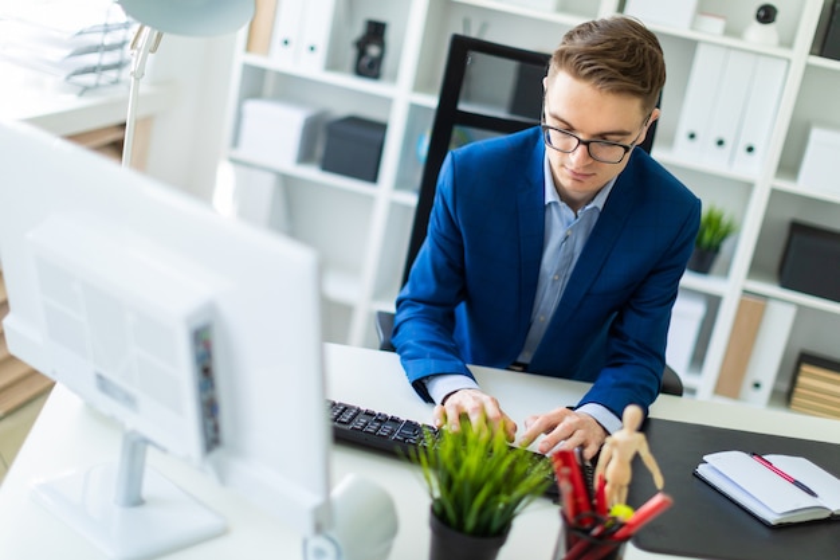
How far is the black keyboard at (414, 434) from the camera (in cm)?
137.2
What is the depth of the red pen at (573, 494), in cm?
101.7
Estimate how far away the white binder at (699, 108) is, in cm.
299.2
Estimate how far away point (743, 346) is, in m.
3.16
